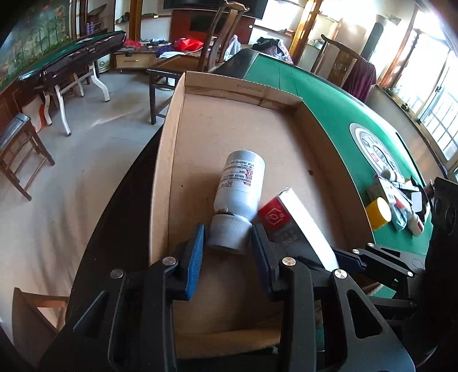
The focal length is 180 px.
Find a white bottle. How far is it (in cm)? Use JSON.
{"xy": [236, 204], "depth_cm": 12.0}
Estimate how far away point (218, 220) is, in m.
0.12
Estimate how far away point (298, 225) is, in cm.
11.7
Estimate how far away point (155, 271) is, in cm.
7.0
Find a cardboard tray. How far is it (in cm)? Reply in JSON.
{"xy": [217, 115], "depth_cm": 22.3}
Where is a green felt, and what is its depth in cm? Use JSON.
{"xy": [333, 107], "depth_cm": 39.1}
